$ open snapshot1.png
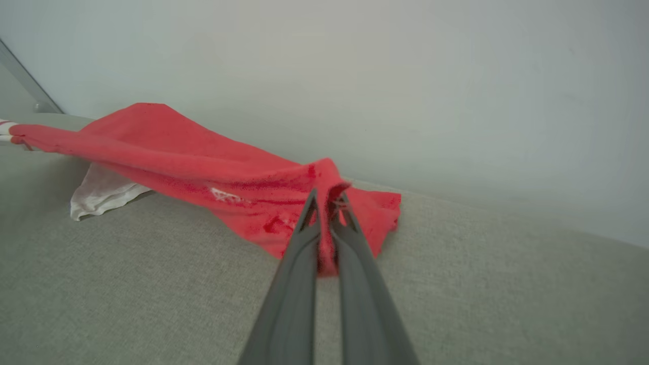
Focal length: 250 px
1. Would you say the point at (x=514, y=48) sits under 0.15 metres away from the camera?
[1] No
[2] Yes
[1] No
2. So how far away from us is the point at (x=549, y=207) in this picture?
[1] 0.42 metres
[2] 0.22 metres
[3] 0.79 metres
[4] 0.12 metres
[1] 0.42 metres
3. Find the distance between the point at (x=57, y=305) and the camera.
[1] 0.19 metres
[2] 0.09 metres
[1] 0.19 metres
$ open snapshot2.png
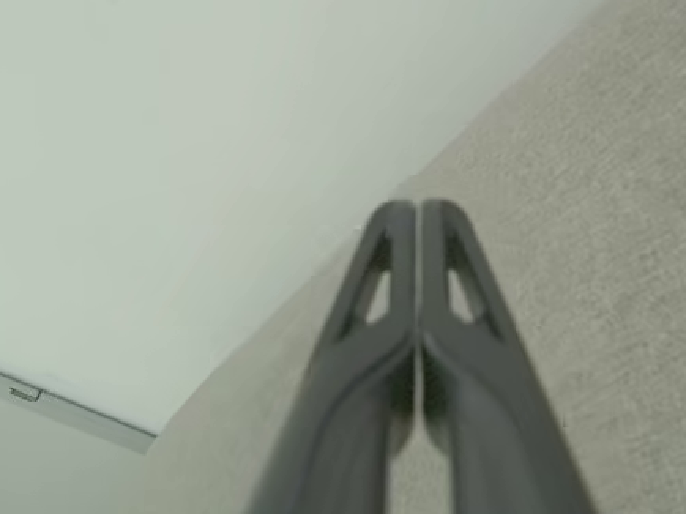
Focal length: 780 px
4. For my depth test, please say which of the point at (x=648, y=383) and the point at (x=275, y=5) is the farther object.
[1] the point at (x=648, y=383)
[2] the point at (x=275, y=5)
[2] the point at (x=275, y=5)
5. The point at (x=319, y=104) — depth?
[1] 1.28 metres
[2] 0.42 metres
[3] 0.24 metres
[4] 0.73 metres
[4] 0.73 metres
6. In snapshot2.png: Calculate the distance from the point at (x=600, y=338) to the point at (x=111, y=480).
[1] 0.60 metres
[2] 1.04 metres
[2] 1.04 metres
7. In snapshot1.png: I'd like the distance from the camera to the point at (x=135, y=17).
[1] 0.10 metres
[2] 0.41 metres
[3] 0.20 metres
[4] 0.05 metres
[2] 0.41 metres
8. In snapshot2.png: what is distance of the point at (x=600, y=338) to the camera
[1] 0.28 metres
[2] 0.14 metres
[1] 0.28 metres
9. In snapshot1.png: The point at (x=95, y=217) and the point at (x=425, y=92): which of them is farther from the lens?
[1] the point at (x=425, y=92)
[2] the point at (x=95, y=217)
[1] the point at (x=425, y=92)
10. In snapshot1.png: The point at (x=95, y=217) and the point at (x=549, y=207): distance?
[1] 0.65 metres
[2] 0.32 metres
[1] 0.65 metres
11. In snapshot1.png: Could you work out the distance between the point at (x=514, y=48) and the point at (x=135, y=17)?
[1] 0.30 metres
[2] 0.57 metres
[2] 0.57 metres
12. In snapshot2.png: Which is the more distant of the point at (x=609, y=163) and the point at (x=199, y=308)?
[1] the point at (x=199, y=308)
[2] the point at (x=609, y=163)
[1] the point at (x=199, y=308)
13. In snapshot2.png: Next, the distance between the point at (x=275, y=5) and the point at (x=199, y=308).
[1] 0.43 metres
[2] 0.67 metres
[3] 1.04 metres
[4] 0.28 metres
[1] 0.43 metres
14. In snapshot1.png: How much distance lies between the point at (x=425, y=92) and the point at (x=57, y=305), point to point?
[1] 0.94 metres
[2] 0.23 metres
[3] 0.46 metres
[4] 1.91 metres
[3] 0.46 metres
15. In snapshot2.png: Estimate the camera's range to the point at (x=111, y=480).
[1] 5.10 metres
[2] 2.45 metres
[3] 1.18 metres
[3] 1.18 metres
